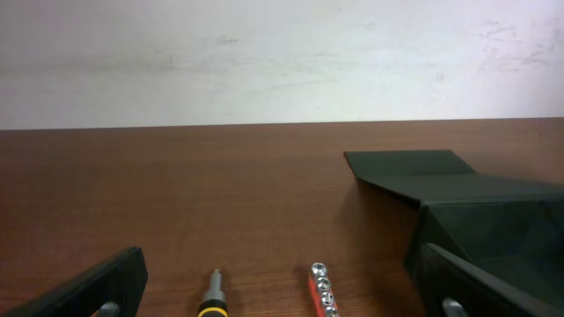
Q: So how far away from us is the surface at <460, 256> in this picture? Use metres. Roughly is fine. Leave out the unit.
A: 0.23
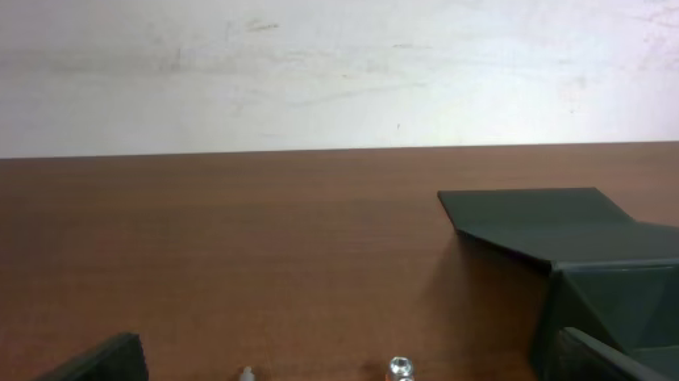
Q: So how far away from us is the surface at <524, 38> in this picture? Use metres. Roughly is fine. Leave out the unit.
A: 0.60
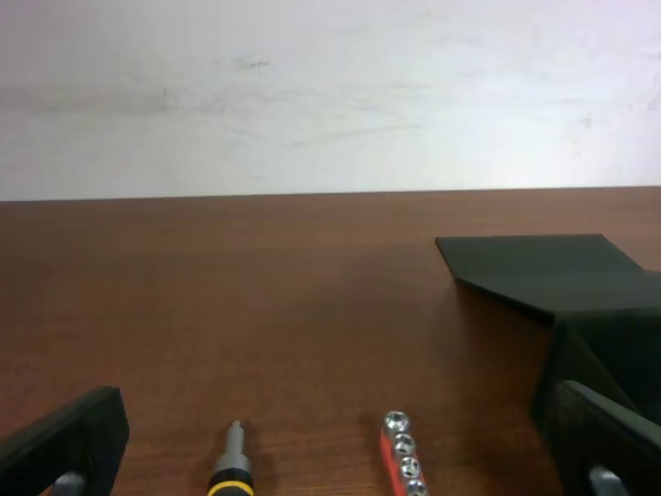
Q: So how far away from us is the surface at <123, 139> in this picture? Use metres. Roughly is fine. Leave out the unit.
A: 0.60
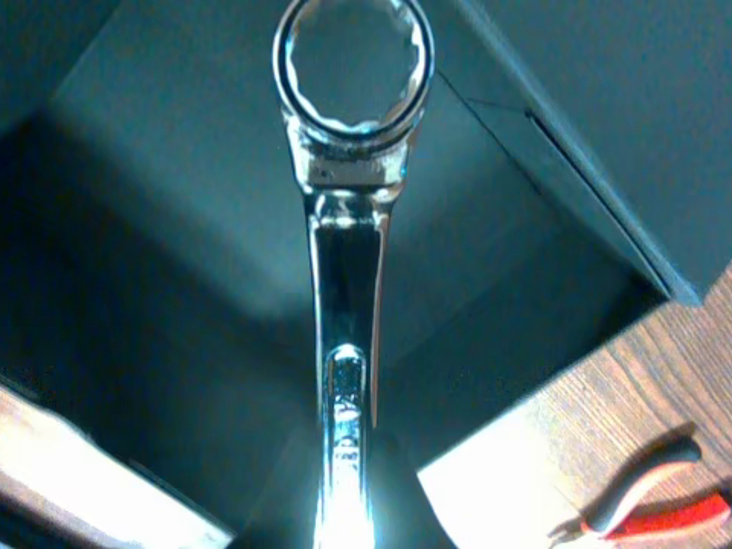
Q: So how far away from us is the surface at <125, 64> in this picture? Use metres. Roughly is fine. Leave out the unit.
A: 0.19
